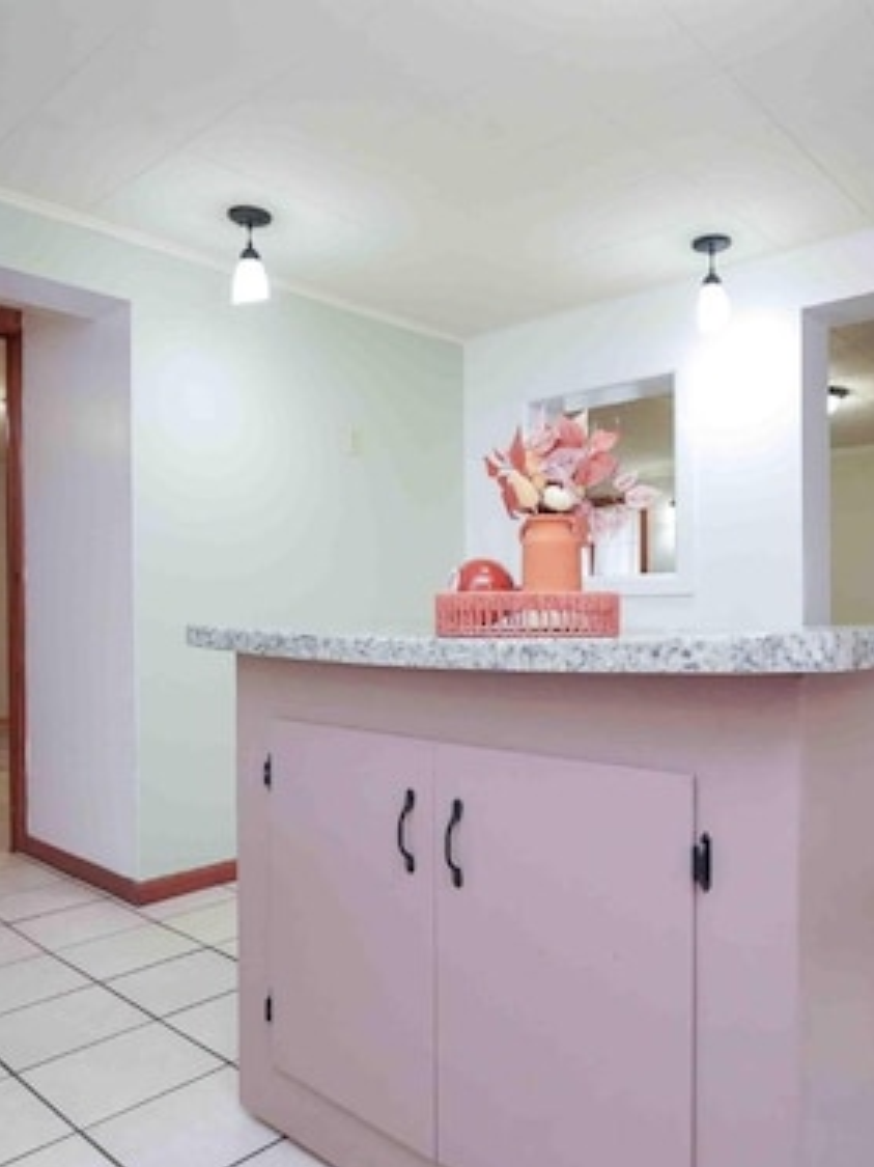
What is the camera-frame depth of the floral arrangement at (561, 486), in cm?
149.0
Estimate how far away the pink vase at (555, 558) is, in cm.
148.4
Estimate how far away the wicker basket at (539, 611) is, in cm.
134.3
